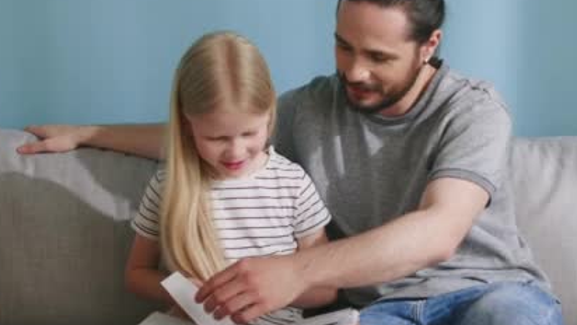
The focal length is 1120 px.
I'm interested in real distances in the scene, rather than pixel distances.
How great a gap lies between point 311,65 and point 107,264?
2.10 feet

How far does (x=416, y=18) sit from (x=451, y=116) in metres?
0.18

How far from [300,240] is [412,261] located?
325mm

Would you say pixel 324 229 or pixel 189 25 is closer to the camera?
pixel 324 229

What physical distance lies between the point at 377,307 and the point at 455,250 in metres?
0.17

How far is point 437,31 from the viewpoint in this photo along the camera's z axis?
199cm

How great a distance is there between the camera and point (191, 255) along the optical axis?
1853mm

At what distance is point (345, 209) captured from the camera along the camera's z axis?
6.60 feet

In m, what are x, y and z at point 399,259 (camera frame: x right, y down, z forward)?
(0.17, 0.14, 1.66)

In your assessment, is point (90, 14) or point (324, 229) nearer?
point (324, 229)

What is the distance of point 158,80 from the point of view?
2.46m

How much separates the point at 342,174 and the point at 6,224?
0.66 m

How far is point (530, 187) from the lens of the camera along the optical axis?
2182mm

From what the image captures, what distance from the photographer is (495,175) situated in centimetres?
186

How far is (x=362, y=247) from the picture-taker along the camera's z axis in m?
1.64

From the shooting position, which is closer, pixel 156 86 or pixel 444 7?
pixel 444 7

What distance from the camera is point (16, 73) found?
2.48 m

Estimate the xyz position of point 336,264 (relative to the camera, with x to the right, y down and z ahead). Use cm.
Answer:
(7, 15, 161)

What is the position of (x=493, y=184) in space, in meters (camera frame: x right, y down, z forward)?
(0.34, 0.04, 1.85)

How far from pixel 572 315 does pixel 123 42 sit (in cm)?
111

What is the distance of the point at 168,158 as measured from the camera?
1890mm
